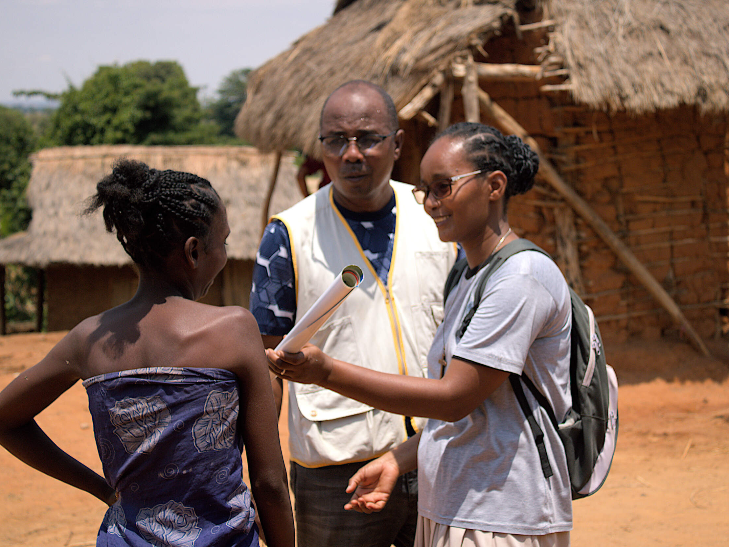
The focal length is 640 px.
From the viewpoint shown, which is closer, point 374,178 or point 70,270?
point 374,178

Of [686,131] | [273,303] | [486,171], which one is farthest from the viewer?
[686,131]

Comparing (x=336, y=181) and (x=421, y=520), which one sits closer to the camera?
(x=421, y=520)

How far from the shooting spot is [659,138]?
259 inches

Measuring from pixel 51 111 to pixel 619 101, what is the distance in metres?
27.2

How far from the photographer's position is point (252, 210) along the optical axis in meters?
13.4

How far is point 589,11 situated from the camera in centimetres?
616

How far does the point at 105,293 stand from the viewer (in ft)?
43.1

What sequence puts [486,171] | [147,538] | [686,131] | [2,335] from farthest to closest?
1. [2,335]
2. [686,131]
3. [486,171]
4. [147,538]

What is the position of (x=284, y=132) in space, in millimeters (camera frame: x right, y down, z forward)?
(-975, -1709, 7754)

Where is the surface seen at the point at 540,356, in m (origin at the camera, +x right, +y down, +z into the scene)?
(0.43, 0.20, 1.53)

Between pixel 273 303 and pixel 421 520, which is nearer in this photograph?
pixel 421 520

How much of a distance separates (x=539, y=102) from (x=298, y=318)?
16.6 ft

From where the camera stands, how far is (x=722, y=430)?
17.4ft

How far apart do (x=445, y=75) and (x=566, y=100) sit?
1.45 metres

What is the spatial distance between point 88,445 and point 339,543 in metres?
4.29

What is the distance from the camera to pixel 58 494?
15.9 feet

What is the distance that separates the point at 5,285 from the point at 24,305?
0.84 meters

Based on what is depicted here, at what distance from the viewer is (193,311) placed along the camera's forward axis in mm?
1385

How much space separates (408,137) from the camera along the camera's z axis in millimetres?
7368

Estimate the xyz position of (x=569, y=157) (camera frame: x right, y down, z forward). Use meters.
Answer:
(2.05, -1.15, 6.29)

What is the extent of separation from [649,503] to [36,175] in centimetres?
1353

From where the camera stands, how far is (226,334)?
4.46 ft
